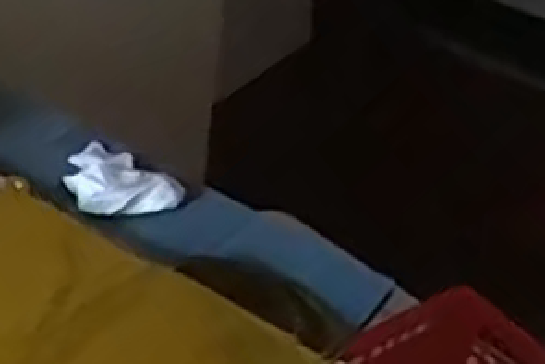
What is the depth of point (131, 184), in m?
0.679
